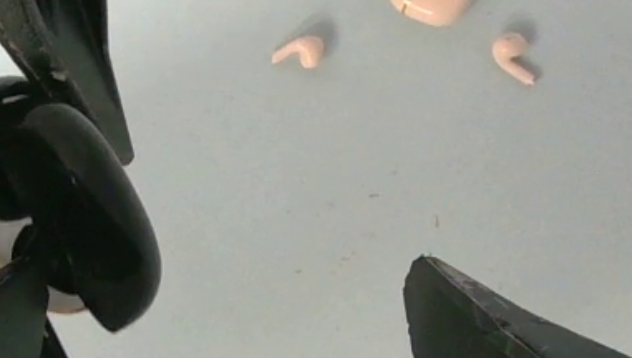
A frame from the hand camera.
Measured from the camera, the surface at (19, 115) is 134 millimetres away.
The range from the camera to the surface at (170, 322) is 434 millimetres.
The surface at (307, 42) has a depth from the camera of 419 millimetres.
